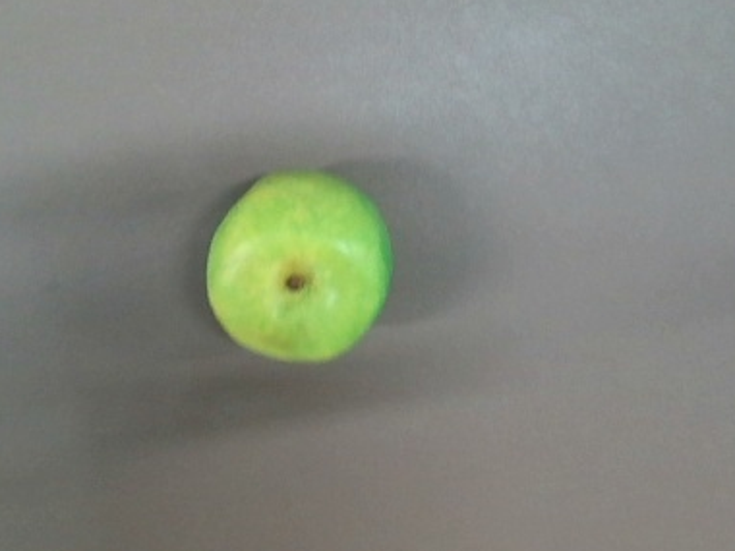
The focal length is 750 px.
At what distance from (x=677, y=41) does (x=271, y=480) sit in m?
0.289

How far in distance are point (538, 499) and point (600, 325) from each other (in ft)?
0.326

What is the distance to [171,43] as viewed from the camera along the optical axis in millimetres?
344

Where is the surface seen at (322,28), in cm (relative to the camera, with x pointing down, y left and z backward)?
(-11.0, 2.0, -34.3)

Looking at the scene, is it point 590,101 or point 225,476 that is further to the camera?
point 225,476

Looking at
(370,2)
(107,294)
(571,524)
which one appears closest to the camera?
(370,2)

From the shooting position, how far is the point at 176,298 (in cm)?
36.6

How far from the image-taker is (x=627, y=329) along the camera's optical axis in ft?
1.216

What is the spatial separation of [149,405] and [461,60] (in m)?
0.224

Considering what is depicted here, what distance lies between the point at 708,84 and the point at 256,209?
217 mm

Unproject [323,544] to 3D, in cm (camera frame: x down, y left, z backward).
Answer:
(14.4, 2.3, -39.1)

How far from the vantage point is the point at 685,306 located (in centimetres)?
36.8

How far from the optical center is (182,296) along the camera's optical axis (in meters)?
0.366

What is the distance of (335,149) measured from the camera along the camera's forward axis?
353 millimetres

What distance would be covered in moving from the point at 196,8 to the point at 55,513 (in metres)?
0.261

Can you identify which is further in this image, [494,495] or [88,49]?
[494,495]

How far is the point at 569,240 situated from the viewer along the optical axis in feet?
1.187

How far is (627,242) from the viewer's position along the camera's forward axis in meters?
0.362

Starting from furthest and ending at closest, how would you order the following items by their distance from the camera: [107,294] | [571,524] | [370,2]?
[571,524] > [107,294] > [370,2]

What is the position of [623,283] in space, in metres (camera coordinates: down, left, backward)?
(0.004, -0.127, -0.366)

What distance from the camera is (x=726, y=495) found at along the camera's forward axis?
388 millimetres

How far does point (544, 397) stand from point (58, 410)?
246 millimetres

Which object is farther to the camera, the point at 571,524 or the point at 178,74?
the point at 571,524
